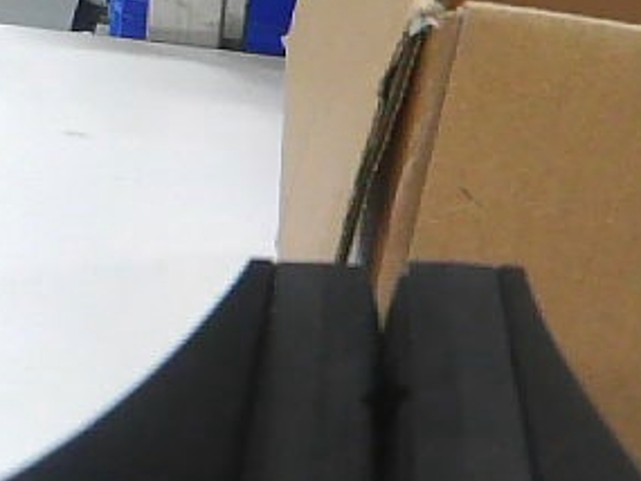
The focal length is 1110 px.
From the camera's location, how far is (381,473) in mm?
83

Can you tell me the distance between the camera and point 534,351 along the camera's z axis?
9.9cm

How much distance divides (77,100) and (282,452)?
2.031 feet

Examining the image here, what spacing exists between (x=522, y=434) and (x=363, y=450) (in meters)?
0.012

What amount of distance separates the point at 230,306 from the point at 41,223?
1.612 ft

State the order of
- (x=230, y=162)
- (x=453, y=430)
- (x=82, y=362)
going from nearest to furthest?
1. (x=453, y=430)
2. (x=82, y=362)
3. (x=230, y=162)

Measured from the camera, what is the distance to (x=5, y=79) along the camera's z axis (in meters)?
0.680

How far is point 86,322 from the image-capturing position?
524 mm

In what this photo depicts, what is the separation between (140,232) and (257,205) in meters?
0.070

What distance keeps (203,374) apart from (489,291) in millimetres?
32

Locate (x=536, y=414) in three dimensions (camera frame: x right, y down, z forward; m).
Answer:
(0.017, 0.014, 0.089)

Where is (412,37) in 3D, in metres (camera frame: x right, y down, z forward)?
(0.018, -0.040, 0.216)

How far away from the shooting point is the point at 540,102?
21.8cm

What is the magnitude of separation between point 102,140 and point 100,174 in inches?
1.35

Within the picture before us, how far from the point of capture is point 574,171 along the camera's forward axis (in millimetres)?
227

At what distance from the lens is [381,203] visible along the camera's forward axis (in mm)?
244

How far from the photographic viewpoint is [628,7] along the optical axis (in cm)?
49.5

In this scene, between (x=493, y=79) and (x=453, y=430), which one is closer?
(x=453, y=430)

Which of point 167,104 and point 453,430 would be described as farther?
point 167,104

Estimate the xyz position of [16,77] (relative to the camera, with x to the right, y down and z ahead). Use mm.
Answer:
(-187, -101, 684)

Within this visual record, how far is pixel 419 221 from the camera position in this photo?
0.769 ft

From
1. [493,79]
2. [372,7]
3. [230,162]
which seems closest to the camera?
[493,79]
